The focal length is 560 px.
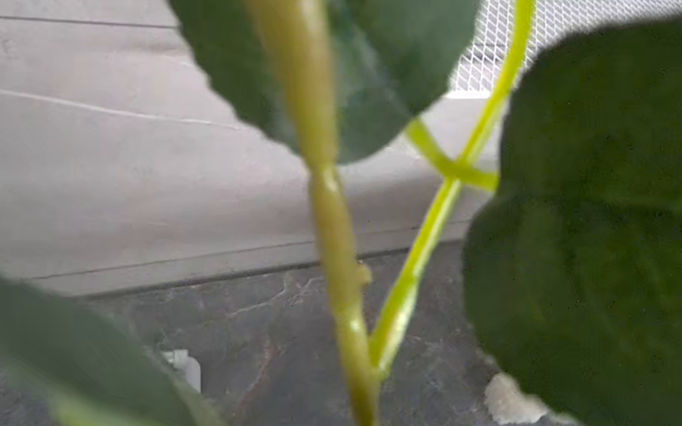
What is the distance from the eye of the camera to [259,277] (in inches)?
20.25

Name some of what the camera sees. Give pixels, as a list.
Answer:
- green stem [351,333]

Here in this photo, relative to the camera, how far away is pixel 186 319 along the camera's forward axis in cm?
47.1

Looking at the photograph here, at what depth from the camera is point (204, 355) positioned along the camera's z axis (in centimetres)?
45.9

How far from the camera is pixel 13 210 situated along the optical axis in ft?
1.33

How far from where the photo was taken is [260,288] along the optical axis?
20.01 inches

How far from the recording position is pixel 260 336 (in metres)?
0.48
